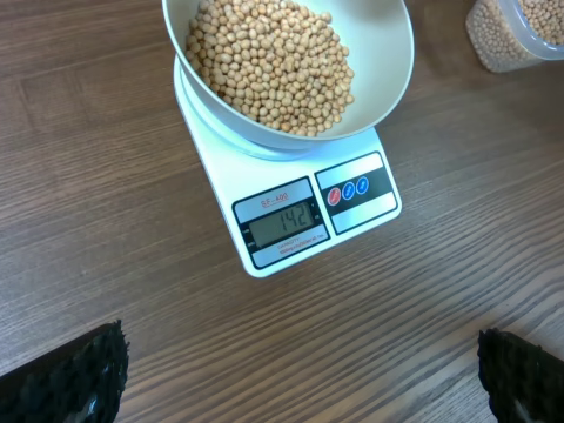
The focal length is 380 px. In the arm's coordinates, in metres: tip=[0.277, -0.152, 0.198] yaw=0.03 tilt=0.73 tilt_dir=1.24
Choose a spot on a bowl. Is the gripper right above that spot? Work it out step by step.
Bowl: at (396, 73)
Going straight down, the gripper lands at: (228, 312)
Gap right in the image: about 0.099 m
Gap up in the image: about 0.169 m
Image right, in the arm's axes = (cos(yaw), sin(yaw)) = (cos(0.03), sin(0.03)) = (1.000, 0.030)
Image up, in the arm's axes = (-sin(yaw), cos(yaw)) = (-0.030, 1.000)
Move = gap right * image right + gap up * image up = 0.099 * (1.000, 0.030) + 0.169 * (-0.030, 1.000) = (0.094, 0.172) m
Target = tip + move = (0.277, -0.152) + (0.094, 0.172) = (0.371, 0.020) m
Length of the move = sqrt(0.094^2 + 0.172^2) = 0.196 m
Lined up (within 0.02 m)? 0.196 >= 0.02, so no
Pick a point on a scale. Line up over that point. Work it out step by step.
Scale: at (309, 220)
Going straight down, the gripper lands at: (228, 312)
Gap right in the image: about 0.059 m
Gap up in the image: about 0.073 m
Image right, in the arm's axes = (cos(yaw), sin(yaw)) = (cos(0.03), sin(0.03)) = (1.000, 0.030)
Image up, in the arm's axes = (-sin(yaw), cos(yaw)) = (-0.030, 1.000)
Move = gap right * image right + gap up * image up = 0.059 * (1.000, 0.030) + 0.073 * (-0.030, 1.000) = (0.057, 0.075) m
Target = tip + move = (0.277, -0.152) + (0.057, 0.075) = (0.334, -0.077) m
Length of the move = sqrt(0.057^2 + 0.075^2) = 0.094 m
Lined up already (within 0.02 m)? 0.094 >= 0.02, so no
